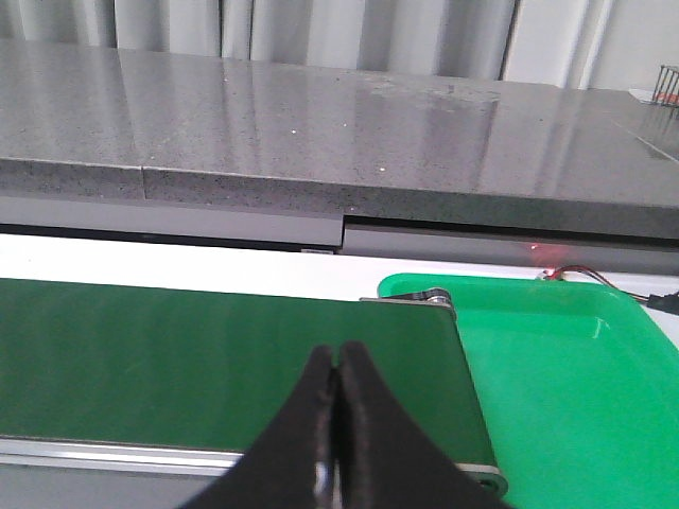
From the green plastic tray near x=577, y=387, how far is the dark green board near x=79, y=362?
39.5 centimeters
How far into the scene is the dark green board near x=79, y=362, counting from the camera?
34.2 centimeters
